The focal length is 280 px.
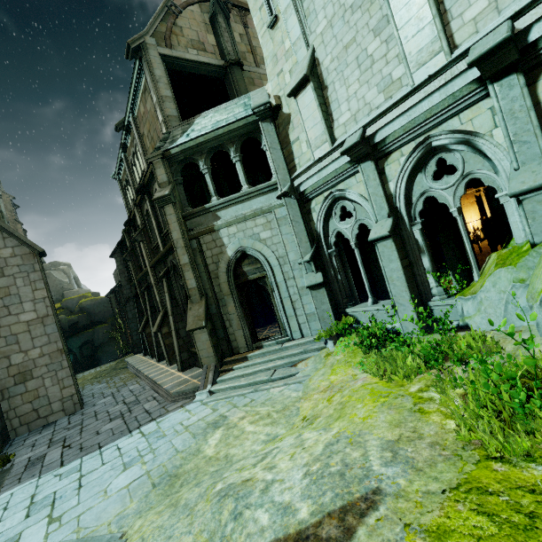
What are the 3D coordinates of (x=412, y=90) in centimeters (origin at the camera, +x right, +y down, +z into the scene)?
(322, -408, 641)

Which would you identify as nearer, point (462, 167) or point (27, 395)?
point (462, 167)

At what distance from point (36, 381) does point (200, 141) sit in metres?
12.5

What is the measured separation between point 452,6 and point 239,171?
7.62 meters

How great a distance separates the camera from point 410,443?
3677 mm

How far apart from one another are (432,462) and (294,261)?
795 centimetres

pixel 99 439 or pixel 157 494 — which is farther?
pixel 99 439

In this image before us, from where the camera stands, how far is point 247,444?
6128 millimetres

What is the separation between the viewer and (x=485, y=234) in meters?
10.7

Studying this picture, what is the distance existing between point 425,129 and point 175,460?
9.55 metres

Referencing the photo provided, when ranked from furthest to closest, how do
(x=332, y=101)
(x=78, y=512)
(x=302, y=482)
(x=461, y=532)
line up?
(x=332, y=101)
(x=78, y=512)
(x=302, y=482)
(x=461, y=532)

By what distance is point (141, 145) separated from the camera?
16.4m

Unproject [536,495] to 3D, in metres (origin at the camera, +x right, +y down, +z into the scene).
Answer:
(2.26, 1.92, 2.39)

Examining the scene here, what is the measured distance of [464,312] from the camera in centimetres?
682

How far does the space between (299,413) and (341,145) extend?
7327 millimetres

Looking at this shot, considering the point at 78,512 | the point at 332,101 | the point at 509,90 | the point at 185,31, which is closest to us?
the point at 509,90

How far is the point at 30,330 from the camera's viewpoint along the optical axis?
12.7m

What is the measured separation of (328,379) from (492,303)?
4177 mm

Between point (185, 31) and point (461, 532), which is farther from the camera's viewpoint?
point (185, 31)

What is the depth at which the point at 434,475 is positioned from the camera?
3.06 metres

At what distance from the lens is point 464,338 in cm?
588

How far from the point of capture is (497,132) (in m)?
5.71

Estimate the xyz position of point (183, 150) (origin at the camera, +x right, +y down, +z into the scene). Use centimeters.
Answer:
(-351, -482, 1141)
